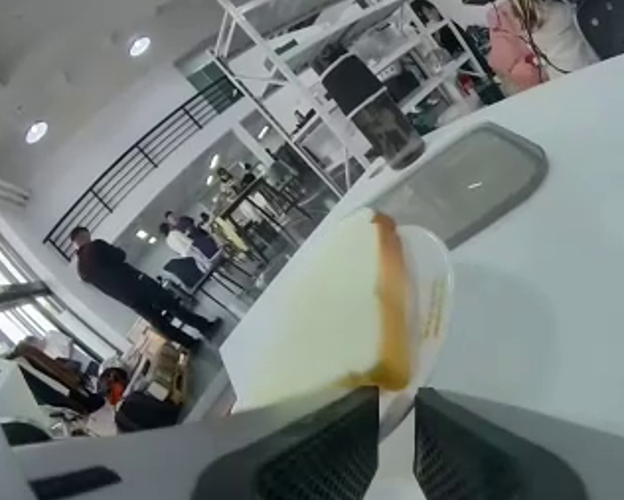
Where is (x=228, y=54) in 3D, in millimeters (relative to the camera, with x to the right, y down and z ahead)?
(-697, -1430, 2048)

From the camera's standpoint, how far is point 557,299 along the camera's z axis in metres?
0.134

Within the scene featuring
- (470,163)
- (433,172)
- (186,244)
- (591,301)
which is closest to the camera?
(591,301)

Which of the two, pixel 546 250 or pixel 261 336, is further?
pixel 261 336

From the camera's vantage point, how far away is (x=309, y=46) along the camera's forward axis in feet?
5.937

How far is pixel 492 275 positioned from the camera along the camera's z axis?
189 mm

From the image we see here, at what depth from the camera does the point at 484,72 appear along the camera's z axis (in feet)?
7.780

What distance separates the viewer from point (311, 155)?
2.381 metres

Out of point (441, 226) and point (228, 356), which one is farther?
point (228, 356)

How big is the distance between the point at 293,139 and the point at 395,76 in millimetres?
1522

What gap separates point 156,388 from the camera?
7.312 ft

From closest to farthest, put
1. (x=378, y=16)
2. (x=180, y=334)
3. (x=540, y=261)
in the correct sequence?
(x=540, y=261), (x=378, y=16), (x=180, y=334)

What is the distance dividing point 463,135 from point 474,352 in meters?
0.375

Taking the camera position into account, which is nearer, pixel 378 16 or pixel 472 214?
pixel 472 214

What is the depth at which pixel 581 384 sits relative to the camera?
3.79 inches

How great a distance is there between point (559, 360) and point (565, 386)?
15mm

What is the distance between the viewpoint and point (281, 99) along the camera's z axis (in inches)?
91.00

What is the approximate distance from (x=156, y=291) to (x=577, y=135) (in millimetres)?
3356

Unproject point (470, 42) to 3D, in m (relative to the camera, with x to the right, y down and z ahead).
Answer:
(1.462, -2.111, 2.298)

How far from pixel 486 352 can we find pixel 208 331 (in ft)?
10.894

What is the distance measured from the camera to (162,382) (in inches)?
91.78

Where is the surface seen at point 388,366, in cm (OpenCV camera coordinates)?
(2.9, 4.7, 11.3)

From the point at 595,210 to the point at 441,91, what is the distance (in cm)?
346.7
